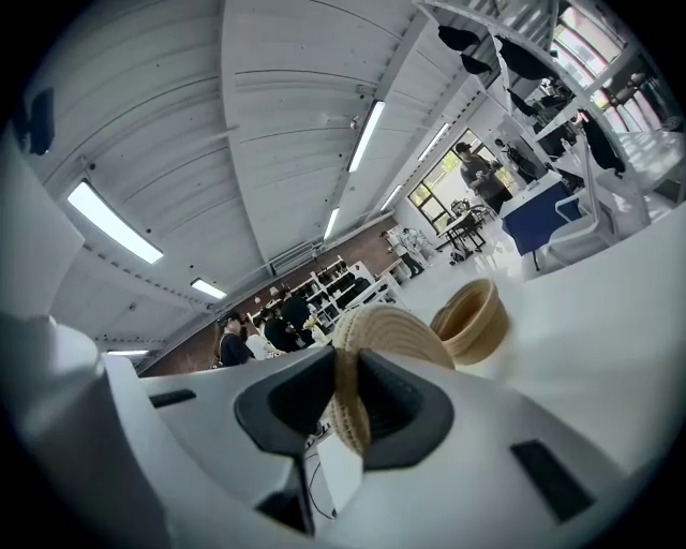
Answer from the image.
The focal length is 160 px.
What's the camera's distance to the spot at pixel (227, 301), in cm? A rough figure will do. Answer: 392 cm
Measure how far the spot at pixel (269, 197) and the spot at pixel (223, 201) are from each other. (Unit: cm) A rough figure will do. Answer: 76 cm
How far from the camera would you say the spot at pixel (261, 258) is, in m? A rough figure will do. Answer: 3.85 m
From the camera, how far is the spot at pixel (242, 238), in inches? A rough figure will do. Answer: 107 in
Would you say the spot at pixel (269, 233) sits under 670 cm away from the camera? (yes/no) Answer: yes
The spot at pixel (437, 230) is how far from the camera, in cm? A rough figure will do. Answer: 468 cm
